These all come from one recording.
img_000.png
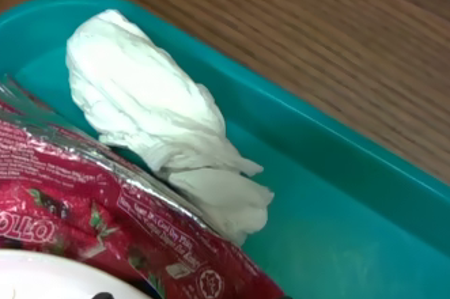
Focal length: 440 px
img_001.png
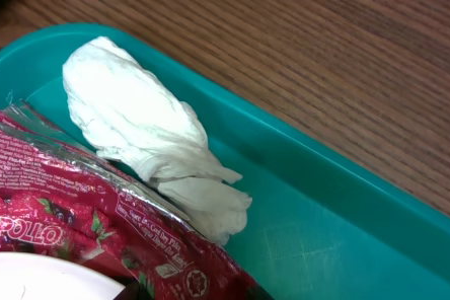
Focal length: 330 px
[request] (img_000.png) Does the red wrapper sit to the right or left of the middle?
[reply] left
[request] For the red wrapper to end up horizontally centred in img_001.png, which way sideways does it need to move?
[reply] right
